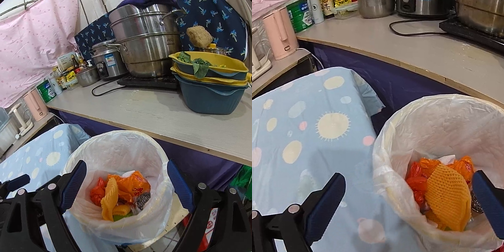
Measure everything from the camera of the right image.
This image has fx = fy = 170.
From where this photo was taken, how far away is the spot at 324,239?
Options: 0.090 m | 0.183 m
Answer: 0.183 m
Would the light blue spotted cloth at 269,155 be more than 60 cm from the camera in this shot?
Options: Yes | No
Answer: No
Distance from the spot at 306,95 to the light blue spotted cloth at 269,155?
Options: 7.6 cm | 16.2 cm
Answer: 16.2 cm
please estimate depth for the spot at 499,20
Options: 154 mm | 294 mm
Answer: 294 mm
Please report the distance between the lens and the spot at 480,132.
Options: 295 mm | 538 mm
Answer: 295 mm
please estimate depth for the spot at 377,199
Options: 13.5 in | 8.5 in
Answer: 8.5 in
